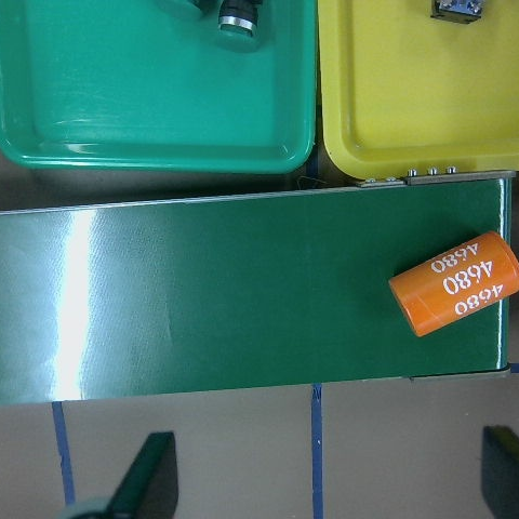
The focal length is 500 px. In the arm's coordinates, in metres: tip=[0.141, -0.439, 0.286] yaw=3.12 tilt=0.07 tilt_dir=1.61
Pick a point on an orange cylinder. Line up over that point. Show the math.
Orange cylinder: pixel (467, 278)
Spot straight below the gripper: (304, 289)
Offset right in the picture ≈ 0.114 m
Offset up in the picture ≈ 0.011 m
Picture right, in the arm's axes = (cos(yaw), sin(yaw)) = (cos(3.12), sin(3.12)) = (-1.000, 0.022)
Picture up, in the arm's axes = (-sin(yaw), cos(yaw)) = (-0.022, -1.000)
Move = offset right × picture right + offset up × picture up = 0.114 × (-1.000, 0.022) + 0.011 × (-0.022, -1.000) = (-0.114, -0.008) m
Target = tip + move = (0.141, -0.439) + (-0.114, -0.008) = (0.027, -0.447) m
Length of the move = √((-0.114)² + (-0.008)²) = 0.114 m
Lined up before moving (within 0.02 m)? 0.114 ≥ 0.02, so no
